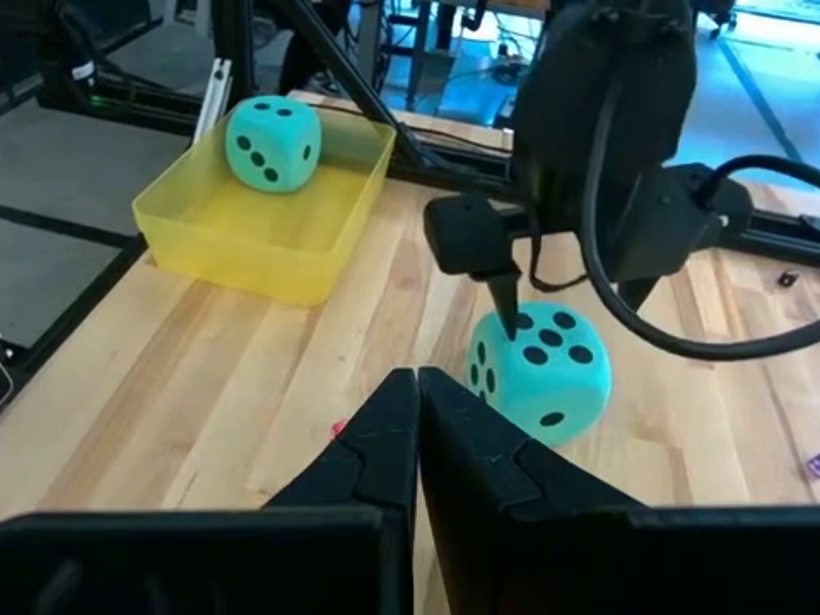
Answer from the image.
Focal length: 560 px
For alignment with the yellow bin at (x=238, y=246), would you move the gripper left or right?
left
What's the distance between the gripper's fingertips and the teal die at (x=538, y=374) (inches)? Digits only.
10.9
In the approach direction, what's the distance between the fingertips and the yellow bin at (x=238, y=246) (inches)? Digits only.
14.2
